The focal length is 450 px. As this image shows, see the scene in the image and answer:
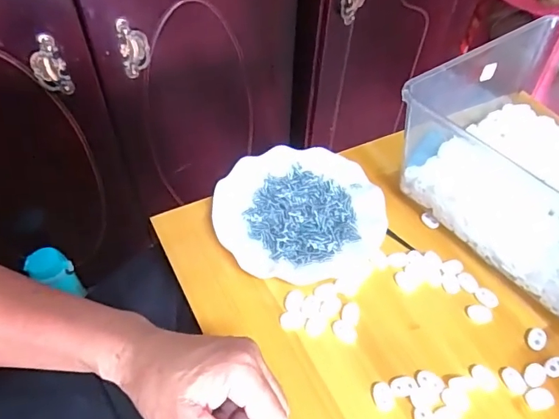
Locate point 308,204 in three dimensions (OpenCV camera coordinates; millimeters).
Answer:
(33, -5, 507)

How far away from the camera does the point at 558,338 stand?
421 millimetres

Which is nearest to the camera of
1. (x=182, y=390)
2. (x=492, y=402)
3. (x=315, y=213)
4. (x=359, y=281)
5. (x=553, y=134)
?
(x=182, y=390)

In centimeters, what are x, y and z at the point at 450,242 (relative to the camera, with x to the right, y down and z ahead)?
(19.0, 3.6, 49.2)

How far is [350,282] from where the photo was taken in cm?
44.9

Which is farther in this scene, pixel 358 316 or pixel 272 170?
pixel 272 170

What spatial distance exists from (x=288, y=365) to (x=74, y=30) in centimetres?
50.7

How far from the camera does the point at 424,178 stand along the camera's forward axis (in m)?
0.495

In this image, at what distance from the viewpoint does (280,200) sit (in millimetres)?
511

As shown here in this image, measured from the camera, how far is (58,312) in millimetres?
331

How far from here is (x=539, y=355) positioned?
16.07 inches

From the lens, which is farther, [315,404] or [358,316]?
[358,316]

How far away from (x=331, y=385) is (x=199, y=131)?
588 millimetres

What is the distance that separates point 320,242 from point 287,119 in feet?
1.613

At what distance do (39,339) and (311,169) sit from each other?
32.9 centimetres

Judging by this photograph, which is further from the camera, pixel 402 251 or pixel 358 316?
pixel 402 251

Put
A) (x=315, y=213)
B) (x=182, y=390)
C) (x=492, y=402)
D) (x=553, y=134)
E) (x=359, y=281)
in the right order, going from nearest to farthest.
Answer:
1. (x=182, y=390)
2. (x=492, y=402)
3. (x=359, y=281)
4. (x=315, y=213)
5. (x=553, y=134)

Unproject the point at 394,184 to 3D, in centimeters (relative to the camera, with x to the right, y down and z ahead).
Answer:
(14.1, -3.0, 54.8)

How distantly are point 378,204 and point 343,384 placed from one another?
7.74 inches

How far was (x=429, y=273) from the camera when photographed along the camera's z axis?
0.463 m

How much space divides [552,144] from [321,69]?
0.417 m

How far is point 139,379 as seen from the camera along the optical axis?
0.302 metres

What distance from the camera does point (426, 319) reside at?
0.432 meters
